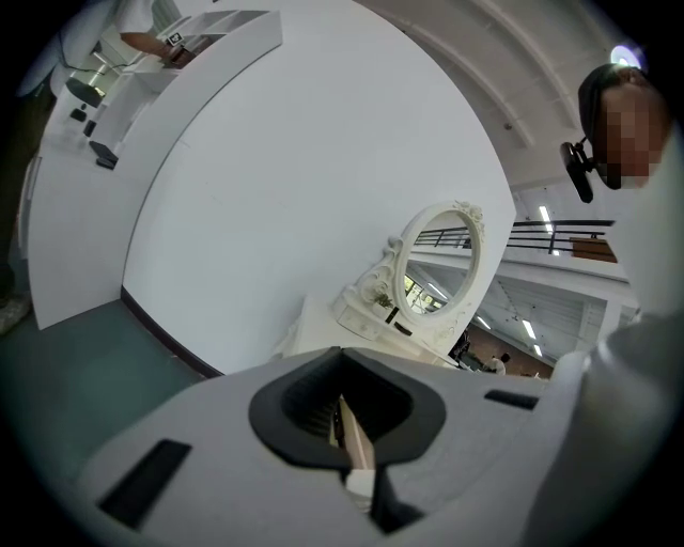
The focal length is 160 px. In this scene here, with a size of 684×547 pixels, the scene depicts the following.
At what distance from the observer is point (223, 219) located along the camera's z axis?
568mm

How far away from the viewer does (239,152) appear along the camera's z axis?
20.82 inches

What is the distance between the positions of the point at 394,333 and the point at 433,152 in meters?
0.910

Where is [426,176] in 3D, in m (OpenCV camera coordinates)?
(0.424, -0.458, 0.665)

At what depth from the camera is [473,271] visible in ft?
2.483

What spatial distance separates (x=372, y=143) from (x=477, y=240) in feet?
2.444

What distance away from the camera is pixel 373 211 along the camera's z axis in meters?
0.657

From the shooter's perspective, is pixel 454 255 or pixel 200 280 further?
pixel 454 255

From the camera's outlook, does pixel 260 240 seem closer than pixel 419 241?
Yes

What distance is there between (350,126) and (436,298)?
942mm

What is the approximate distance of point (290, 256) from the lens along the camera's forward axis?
2.085ft

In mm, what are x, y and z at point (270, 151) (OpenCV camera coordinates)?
(-289, -500, 551)

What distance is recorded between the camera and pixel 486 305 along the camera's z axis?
3.621 m

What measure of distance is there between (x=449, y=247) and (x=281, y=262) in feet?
2.679

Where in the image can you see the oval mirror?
(437, 262)

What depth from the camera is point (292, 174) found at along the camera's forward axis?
1.915ft

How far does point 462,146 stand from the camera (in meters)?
0.666
